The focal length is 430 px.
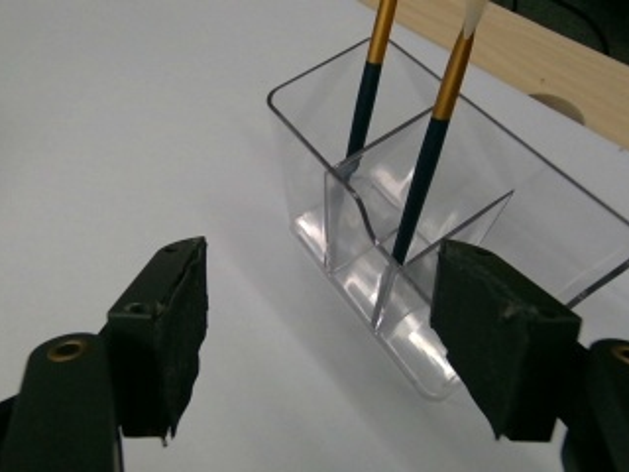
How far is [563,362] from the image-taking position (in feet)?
0.238

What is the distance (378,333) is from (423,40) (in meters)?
0.241

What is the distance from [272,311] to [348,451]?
79mm

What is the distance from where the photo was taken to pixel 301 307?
23.6 centimetres

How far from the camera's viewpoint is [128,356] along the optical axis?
2.60 inches

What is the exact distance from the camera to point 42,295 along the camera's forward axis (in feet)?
0.808

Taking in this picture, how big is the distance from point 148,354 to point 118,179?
0.824 ft

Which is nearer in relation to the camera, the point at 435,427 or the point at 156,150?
the point at 435,427

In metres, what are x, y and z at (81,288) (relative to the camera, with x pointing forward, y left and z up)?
(0.248, 0.142, -0.032)

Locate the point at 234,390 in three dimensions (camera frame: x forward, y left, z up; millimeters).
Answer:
(216, 41, -79)

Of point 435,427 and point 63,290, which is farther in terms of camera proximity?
point 63,290

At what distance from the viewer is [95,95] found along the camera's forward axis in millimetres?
327

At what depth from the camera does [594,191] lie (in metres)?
0.274

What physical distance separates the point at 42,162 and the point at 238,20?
197 mm

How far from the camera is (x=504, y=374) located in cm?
7.7

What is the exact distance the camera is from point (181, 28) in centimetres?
35.9
